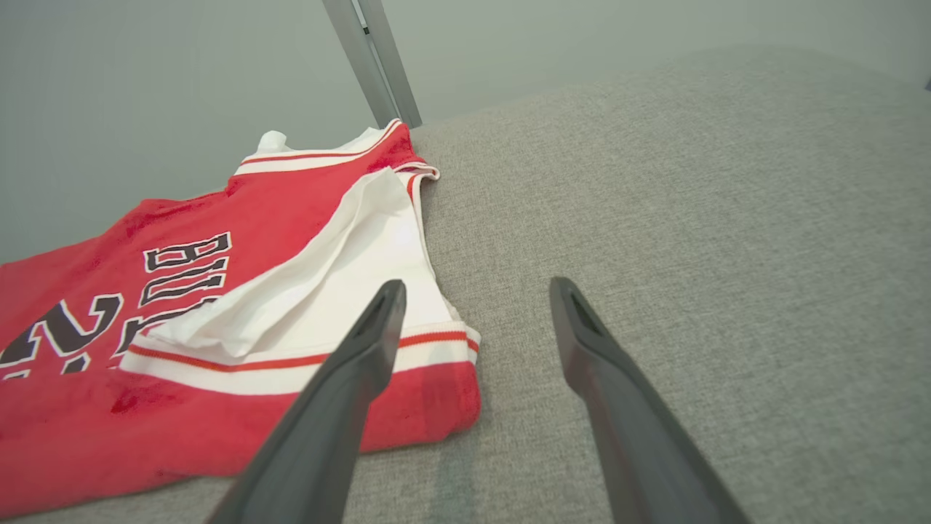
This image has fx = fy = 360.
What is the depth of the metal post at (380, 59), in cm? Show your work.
Actual size ≈ 7.6 cm
Endpoints: (352, 69), (399, 53)
Size in pixels = √((399 - 352)² + (69 - 53)²) = 50 px
Depth = focal length × actual size / size in pixels = 360 × 7.6 / 50 = 54.7 cm
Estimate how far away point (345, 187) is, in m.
0.252
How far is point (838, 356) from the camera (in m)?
0.116
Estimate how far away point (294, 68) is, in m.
0.538
